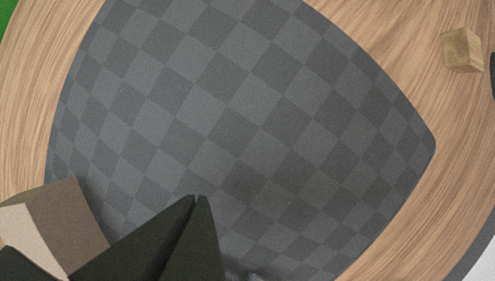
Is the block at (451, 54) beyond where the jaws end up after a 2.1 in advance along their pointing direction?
No.
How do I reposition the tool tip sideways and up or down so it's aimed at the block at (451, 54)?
9.2 in right and 4.6 in up.
